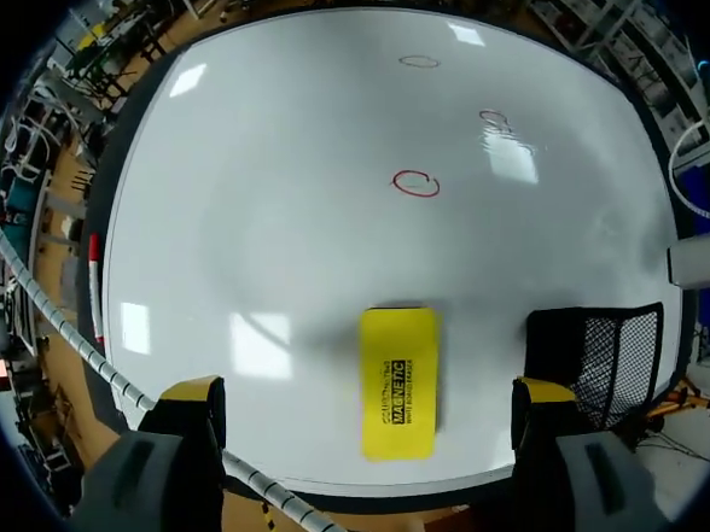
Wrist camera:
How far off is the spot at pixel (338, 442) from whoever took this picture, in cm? It's roughly 17 centimeters from the lens.
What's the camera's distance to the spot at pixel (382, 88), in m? The camera is 0.20 meters from the spot at pixel (382, 88).
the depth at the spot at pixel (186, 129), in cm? The depth is 21 centimeters.
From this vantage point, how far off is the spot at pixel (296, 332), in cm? Maybe 18 centimeters.
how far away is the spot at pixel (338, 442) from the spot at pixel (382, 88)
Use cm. Close to 31 centimeters.
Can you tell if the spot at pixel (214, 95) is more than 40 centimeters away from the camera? No.
